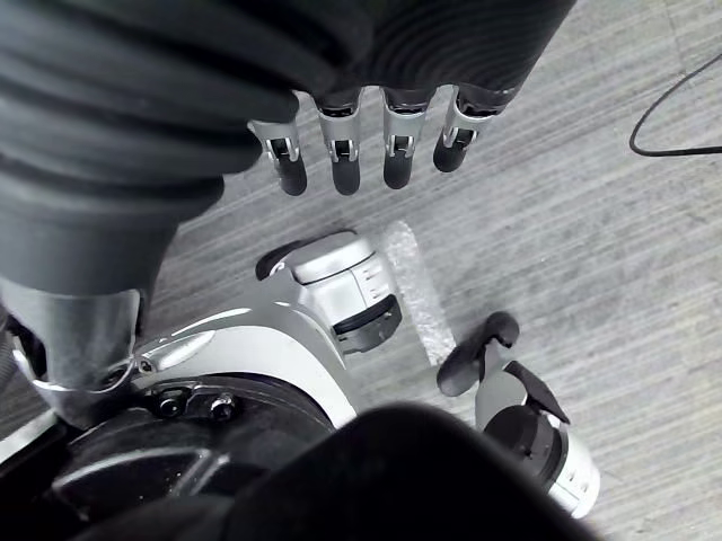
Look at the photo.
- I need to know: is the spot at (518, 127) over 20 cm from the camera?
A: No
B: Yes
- B
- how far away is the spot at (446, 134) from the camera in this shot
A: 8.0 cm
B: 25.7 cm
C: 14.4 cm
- C
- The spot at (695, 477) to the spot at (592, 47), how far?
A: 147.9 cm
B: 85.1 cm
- B
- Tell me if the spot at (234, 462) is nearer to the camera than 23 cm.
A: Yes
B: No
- A
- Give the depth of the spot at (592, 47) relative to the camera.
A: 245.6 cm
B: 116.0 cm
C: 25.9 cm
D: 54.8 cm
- D
